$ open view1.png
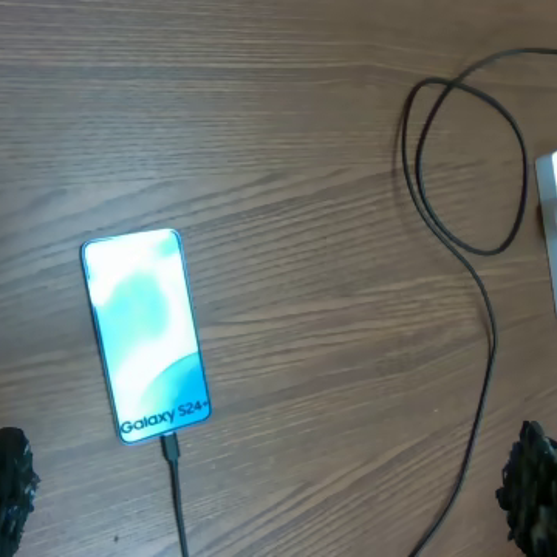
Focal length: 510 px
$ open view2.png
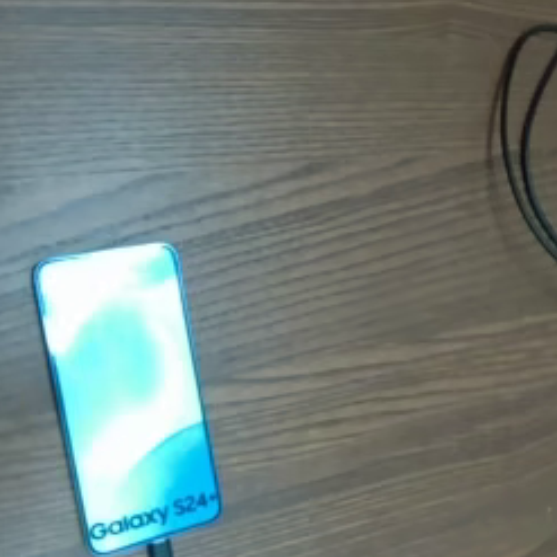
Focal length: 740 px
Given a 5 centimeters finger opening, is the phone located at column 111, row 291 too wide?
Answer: Yes.
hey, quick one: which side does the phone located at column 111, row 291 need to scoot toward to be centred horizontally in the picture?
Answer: Right.
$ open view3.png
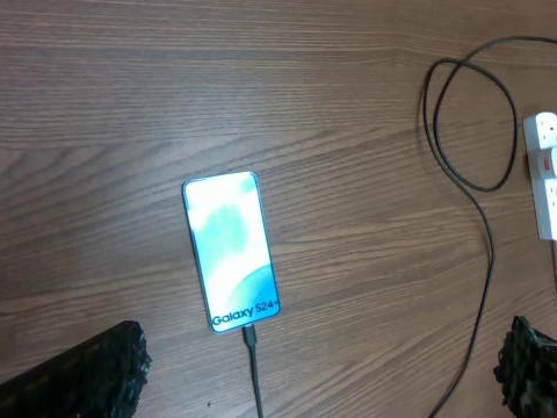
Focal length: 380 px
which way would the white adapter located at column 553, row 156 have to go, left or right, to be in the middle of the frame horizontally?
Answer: Left.
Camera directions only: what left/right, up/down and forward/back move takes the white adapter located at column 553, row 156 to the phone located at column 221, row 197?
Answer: Left 45.1 centimeters, down 6.9 centimeters, back 18.4 centimeters.
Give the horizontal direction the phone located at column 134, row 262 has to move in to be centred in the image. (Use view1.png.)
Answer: Right.
